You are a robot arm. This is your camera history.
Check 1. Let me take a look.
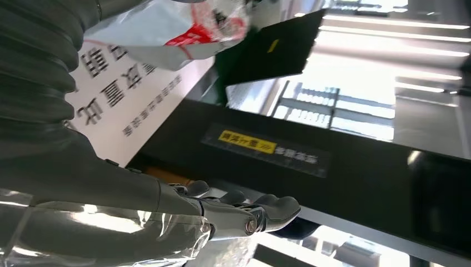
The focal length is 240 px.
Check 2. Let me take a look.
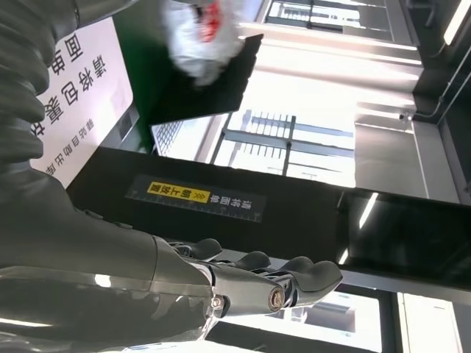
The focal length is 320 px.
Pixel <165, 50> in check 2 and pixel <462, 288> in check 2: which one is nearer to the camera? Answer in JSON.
{"estimate": "pixel <462, 288> in check 2"}

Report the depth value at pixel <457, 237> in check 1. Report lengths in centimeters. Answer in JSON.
{"estimate_cm": 27.0}

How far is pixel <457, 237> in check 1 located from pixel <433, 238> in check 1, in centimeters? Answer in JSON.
{"estimate_cm": 2.5}

